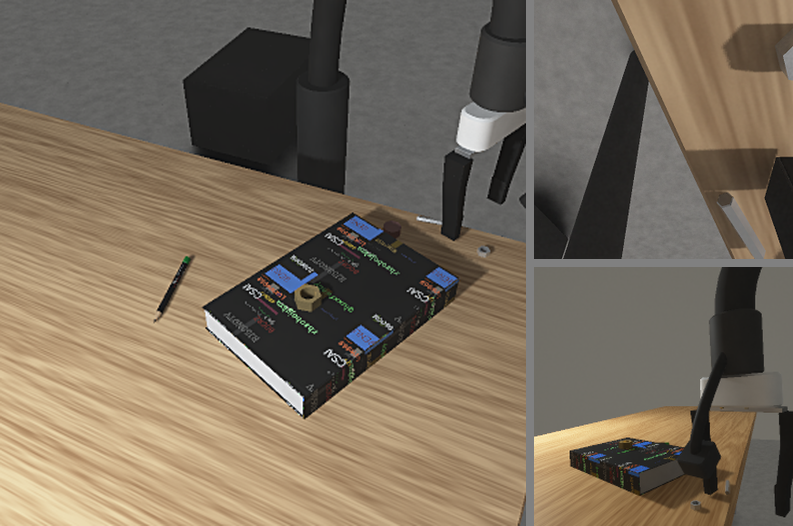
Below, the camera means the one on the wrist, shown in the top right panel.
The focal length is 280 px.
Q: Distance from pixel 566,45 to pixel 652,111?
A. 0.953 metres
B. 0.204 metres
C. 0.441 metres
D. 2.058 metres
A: C.
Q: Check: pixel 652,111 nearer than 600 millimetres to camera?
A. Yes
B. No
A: B.
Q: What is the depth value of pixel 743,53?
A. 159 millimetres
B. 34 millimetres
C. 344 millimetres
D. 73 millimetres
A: D.
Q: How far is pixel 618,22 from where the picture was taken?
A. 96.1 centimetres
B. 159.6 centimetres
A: A.
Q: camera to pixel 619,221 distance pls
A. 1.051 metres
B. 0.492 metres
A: B.
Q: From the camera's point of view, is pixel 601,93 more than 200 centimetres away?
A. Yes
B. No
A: B.
